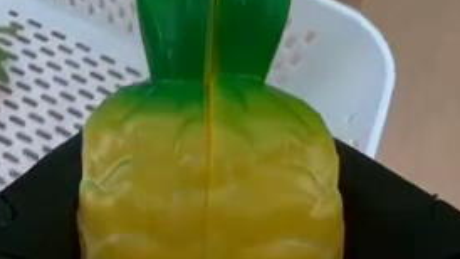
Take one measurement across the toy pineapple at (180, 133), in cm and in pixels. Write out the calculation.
Actual size ≈ 3.4 cm
Opposite edges: (84, 133), (331, 133)
Size in pixels = 331 − 84 = 247 px
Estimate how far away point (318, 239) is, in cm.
6.5
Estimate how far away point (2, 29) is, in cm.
27.8
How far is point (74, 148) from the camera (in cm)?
9.1
